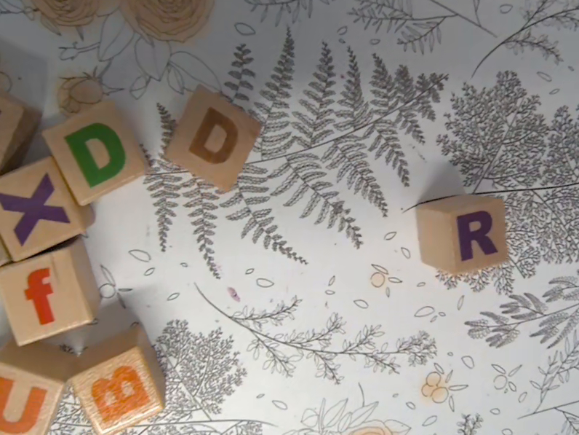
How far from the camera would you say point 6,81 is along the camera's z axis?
201 mm

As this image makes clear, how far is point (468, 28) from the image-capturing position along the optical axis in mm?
252

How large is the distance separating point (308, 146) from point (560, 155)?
141mm

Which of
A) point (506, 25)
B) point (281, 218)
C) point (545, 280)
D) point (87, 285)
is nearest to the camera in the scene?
point (87, 285)

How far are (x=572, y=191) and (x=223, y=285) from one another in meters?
0.20

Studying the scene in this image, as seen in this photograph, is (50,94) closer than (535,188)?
Yes

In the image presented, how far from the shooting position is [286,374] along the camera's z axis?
24.5 centimetres

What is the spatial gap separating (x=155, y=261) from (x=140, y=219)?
0.063 feet

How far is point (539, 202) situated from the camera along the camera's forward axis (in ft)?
0.89

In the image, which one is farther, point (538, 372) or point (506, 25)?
point (538, 372)

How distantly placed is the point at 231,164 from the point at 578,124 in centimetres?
19.5

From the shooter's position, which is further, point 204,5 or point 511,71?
point 511,71

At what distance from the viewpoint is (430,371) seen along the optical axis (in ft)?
0.87

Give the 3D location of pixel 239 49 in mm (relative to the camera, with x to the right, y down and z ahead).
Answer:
(-23, -71, 224)

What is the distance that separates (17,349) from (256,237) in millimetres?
113

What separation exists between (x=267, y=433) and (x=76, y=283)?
0.397 ft

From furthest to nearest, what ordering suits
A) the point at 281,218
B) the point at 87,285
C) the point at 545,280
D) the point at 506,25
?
the point at 545,280 > the point at 506,25 > the point at 281,218 > the point at 87,285

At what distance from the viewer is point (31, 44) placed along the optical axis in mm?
202

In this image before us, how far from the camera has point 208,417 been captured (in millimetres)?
237

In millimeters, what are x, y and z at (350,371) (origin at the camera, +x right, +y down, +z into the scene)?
(31, 75, 253)

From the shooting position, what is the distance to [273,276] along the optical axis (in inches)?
9.38

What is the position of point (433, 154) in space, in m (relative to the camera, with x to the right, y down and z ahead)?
(0.072, -0.030, 0.254)

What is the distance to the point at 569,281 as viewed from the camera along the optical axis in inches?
11.11
